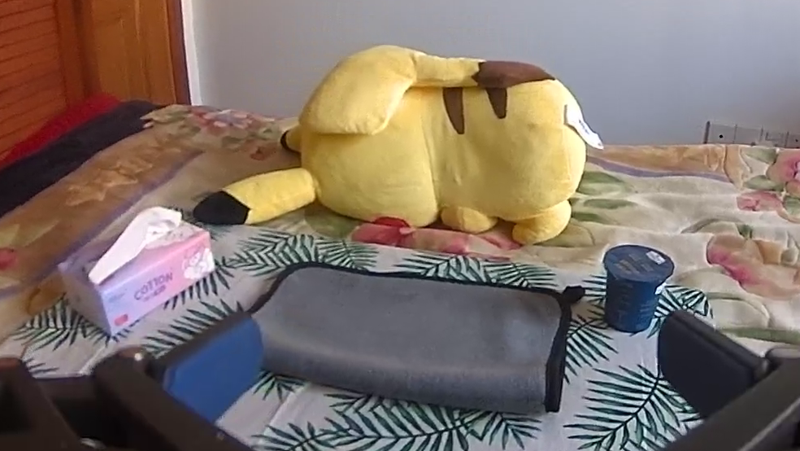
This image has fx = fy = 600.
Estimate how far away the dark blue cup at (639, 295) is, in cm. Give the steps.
Real size: about 8.1 cm
Endpoints: (639, 245), (639, 330)
Size in pixels = 330 - 245 = 85 px
Depth = focal length * real size / size in pixels = 600 * 8.1 / 85 = 57.2 cm
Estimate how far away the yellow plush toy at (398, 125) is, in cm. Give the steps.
Real size: about 21.5 cm
Endpoints: (393, 216), (404, 48)
Size in pixels = sqrt((404 - 393)^2 + (216 - 48)^2) = 168 px
Depth = focal length * real size / size in pixels = 600 * 21.5 / 168 = 76.8 cm
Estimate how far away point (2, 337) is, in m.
0.48
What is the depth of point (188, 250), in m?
0.57
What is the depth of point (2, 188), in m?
0.69
